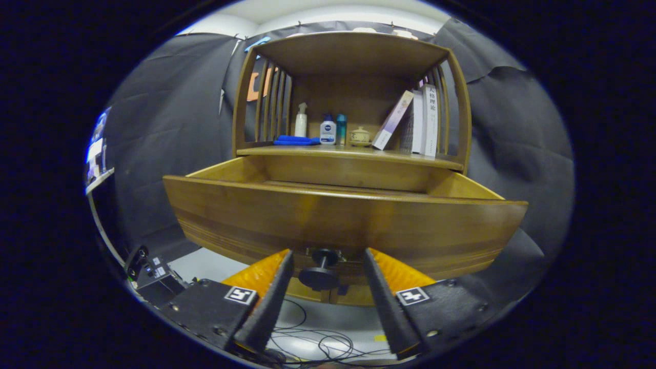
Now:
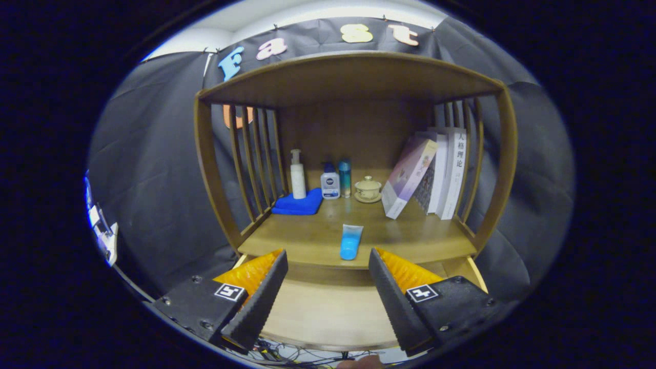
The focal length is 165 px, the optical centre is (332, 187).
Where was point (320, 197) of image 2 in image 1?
[317, 141]
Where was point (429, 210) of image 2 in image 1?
[413, 149]
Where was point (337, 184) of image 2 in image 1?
[334, 131]
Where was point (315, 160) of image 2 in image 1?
[318, 114]
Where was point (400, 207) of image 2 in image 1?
[386, 138]
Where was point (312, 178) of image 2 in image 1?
[313, 128]
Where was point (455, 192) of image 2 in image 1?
[434, 131]
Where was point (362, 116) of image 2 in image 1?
[359, 85]
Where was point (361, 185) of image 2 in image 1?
[354, 130]
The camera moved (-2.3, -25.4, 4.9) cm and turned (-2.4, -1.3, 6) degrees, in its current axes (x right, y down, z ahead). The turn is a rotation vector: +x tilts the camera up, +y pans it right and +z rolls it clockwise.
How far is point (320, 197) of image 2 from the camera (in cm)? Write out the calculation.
In image 1: (317, 141)
Lens distortion: too large to triangulate
Depth by eye ~ 54.4 cm
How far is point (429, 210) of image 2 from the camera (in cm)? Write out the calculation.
In image 1: (413, 149)
Lens distortion: too large to triangulate
Depth by eye ~ 39.8 cm
